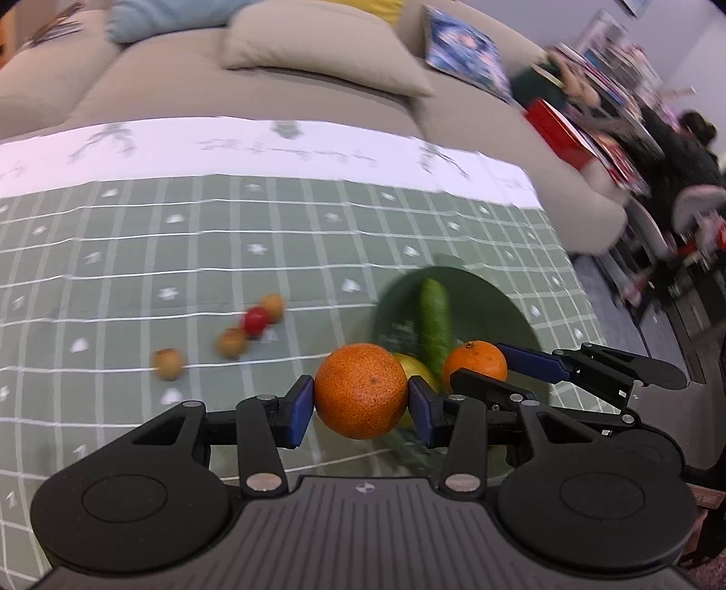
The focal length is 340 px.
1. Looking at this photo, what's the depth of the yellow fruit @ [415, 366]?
About 27.1cm
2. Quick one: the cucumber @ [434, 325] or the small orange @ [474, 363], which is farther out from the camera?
The cucumber
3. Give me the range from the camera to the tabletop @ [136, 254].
About 29.2cm
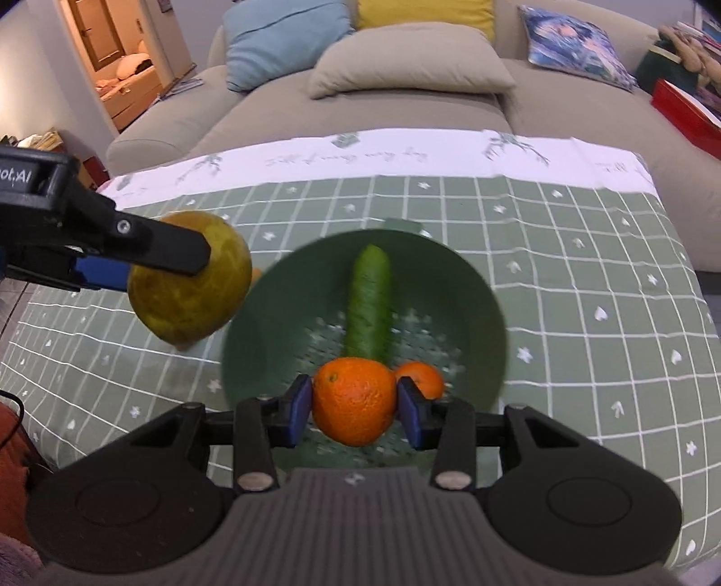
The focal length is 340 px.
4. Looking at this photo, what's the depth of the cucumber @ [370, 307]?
About 25.6cm
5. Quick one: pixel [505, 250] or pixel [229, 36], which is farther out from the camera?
Pixel [229, 36]
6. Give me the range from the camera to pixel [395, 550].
About 3.9cm
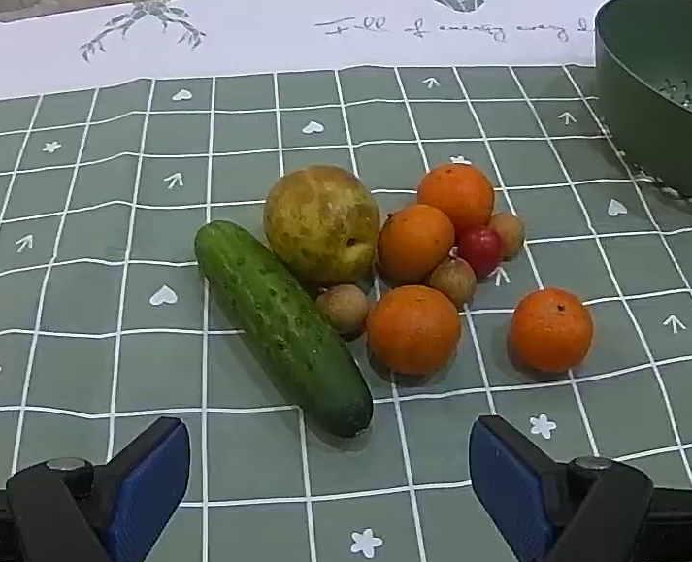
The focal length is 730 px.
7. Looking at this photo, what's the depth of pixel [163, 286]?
About 40.0cm
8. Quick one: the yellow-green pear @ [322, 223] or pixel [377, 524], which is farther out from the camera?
The yellow-green pear @ [322, 223]
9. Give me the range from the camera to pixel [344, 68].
About 55.3cm
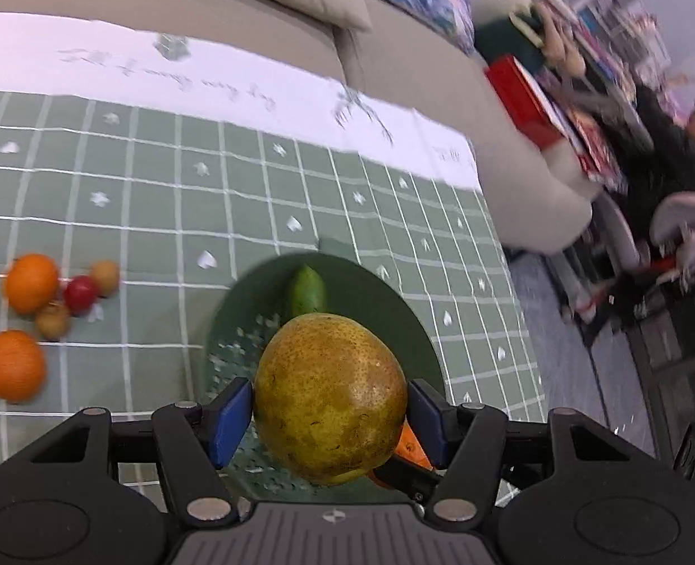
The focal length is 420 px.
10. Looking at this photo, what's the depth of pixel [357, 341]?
About 13.9cm
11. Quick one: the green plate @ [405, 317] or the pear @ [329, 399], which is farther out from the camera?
The green plate
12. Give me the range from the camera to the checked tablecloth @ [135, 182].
About 32.5cm
